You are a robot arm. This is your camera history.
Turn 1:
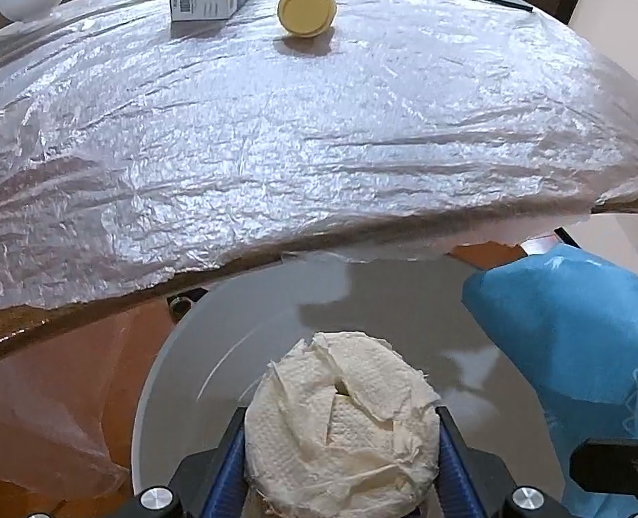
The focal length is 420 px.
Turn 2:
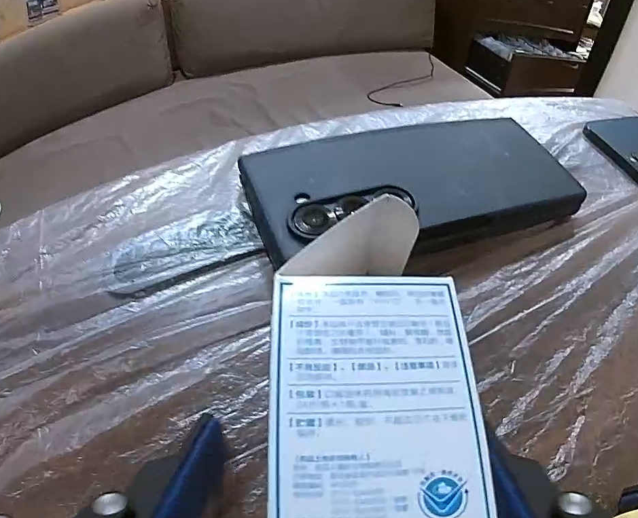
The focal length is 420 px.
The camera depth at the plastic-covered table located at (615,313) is 6.2 inches.
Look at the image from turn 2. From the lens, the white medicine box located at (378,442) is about 3.1 inches away.
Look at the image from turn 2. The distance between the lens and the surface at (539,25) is 60.9 inches.
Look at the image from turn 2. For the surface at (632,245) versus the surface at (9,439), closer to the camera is the surface at (9,439).
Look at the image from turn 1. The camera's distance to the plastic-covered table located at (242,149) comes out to 6.8 inches.
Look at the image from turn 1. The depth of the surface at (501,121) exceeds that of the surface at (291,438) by 4.6 inches.
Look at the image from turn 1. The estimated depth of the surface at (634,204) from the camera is 7.3 inches.
